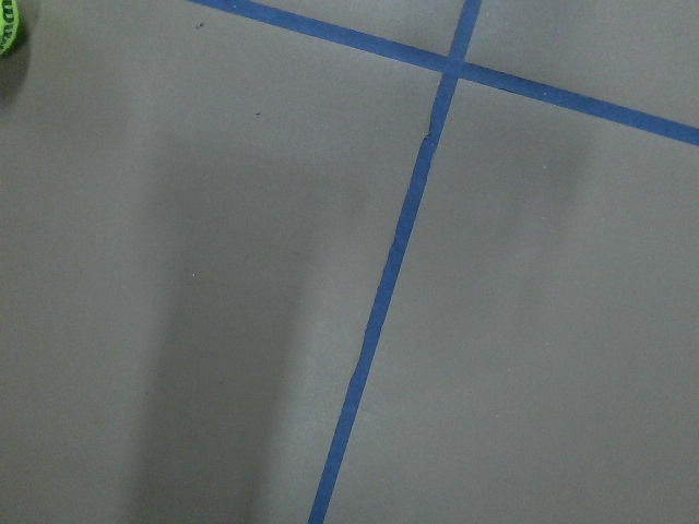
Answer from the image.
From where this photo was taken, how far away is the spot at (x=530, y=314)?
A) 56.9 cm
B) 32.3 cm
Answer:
B) 32.3 cm
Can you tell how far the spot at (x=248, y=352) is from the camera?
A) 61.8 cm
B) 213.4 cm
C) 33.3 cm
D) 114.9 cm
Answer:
C) 33.3 cm
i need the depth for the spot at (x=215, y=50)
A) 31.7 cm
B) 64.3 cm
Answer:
A) 31.7 cm
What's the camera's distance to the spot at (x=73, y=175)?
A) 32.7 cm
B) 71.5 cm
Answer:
A) 32.7 cm
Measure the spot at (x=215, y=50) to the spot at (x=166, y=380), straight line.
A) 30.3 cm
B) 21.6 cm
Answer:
B) 21.6 cm
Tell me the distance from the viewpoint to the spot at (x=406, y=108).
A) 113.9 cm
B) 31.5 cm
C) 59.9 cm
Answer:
B) 31.5 cm
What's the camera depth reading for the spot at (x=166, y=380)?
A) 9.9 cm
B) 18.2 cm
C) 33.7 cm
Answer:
C) 33.7 cm
